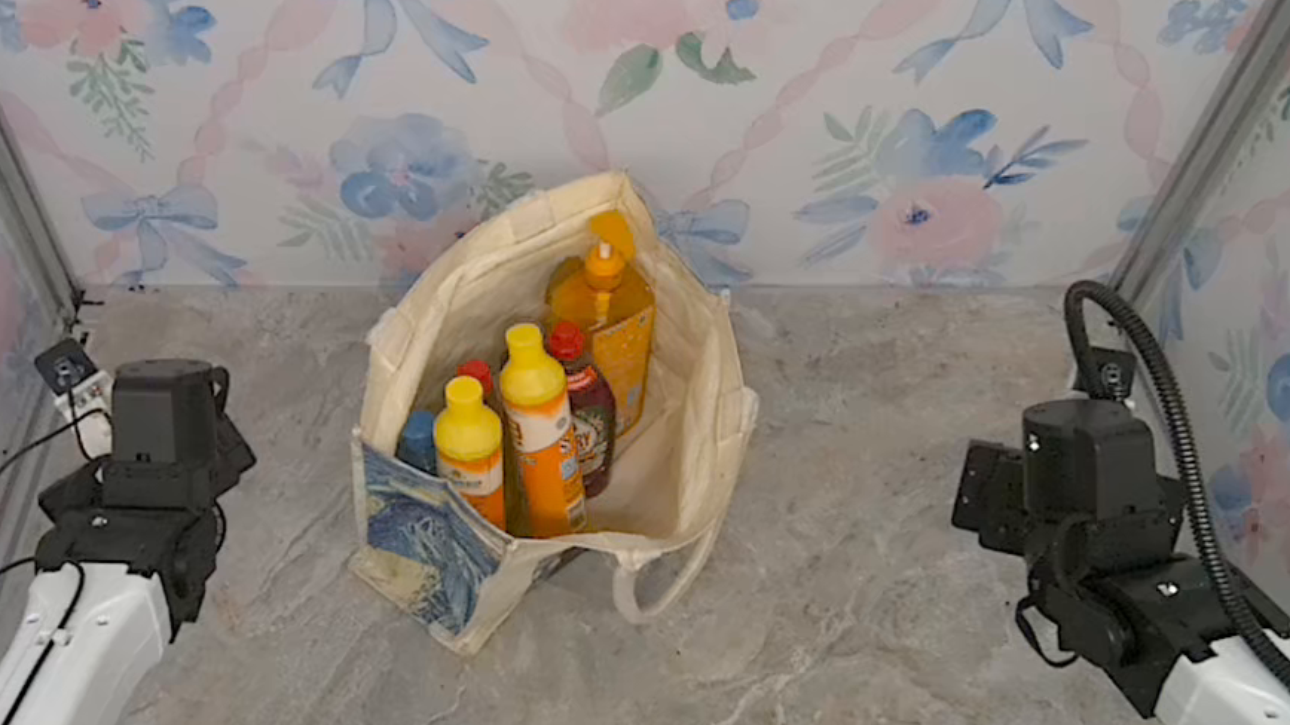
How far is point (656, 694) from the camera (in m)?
0.941
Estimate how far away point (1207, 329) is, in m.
1.140
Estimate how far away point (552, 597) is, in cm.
99.6
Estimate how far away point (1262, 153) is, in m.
1.058
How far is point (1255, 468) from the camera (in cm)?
105.8
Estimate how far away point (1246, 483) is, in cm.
107.4
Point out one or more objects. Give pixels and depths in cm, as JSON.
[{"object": "orange pump soap bottle", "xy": [611, 305], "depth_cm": 100.0}]
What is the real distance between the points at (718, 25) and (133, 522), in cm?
70.7
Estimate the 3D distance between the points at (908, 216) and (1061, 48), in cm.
22.4
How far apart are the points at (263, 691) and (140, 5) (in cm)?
62.2
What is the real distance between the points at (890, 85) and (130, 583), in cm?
84.9
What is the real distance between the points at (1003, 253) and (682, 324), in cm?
48.1
